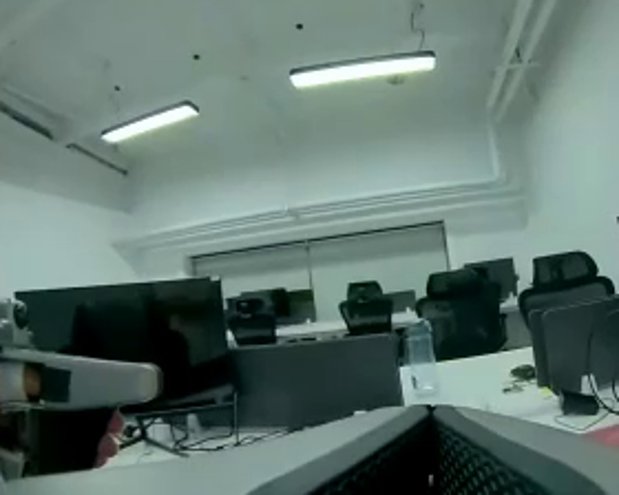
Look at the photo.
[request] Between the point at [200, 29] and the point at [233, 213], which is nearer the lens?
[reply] the point at [200, 29]
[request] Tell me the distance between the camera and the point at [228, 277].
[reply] 484 centimeters
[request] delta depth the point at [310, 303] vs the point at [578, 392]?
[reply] 364 centimeters
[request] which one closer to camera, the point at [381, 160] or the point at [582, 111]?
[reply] the point at [582, 111]
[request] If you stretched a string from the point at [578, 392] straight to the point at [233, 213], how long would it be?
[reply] 425 centimeters
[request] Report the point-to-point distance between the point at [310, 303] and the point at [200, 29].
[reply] 319 centimeters
